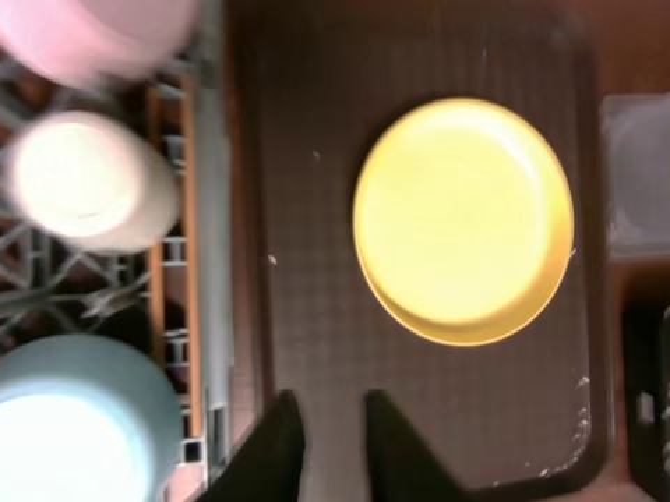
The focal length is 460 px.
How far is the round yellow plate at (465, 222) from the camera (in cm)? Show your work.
True size ≈ 18.9 cm
Edges: (463, 99), (463, 345)
Size in the image = 345 − 99 = 246 px
Depth = focal length × true size ÷ size in the image = 460 × 18.9 ÷ 246 = 35.3 cm
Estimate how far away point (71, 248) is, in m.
0.28
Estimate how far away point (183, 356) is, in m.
0.30
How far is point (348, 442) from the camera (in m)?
0.34
